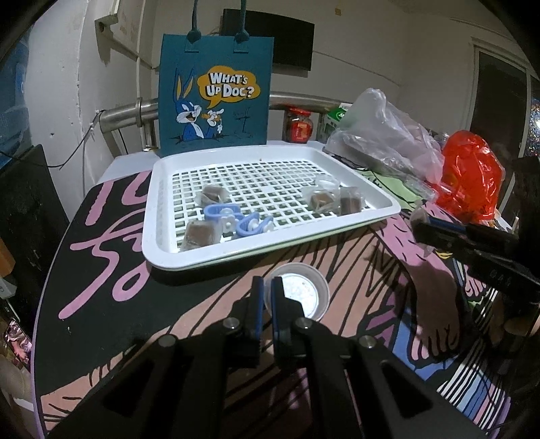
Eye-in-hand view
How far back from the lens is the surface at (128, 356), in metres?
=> 0.107 m
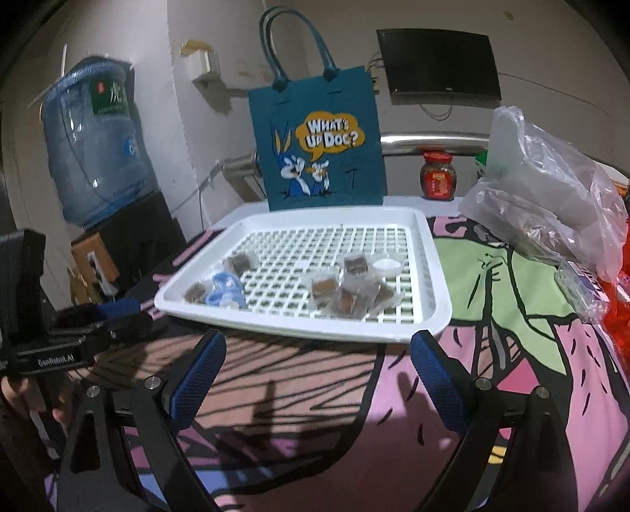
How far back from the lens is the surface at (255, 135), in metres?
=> 0.457 m
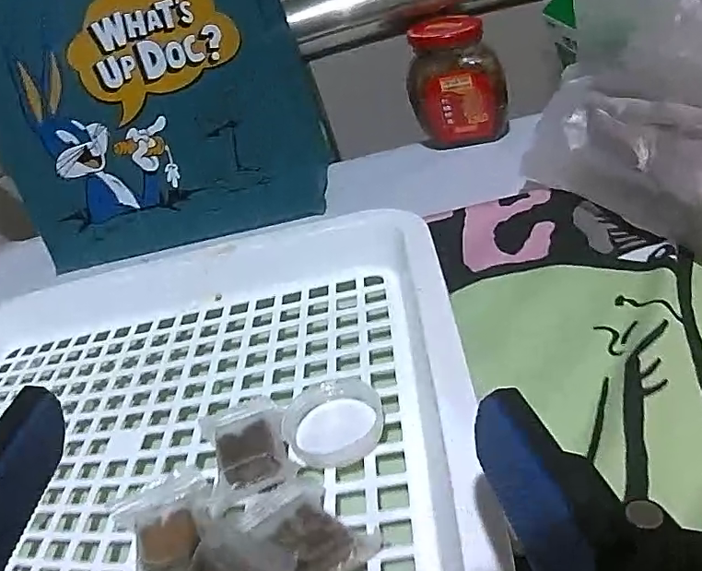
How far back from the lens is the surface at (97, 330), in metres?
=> 0.342 m
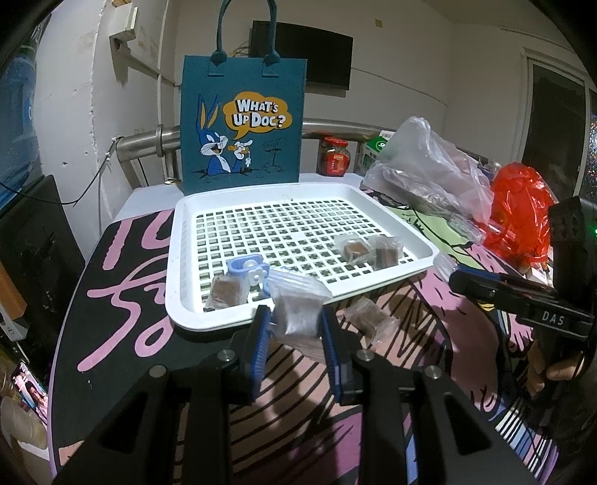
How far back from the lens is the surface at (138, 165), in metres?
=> 0.529 m
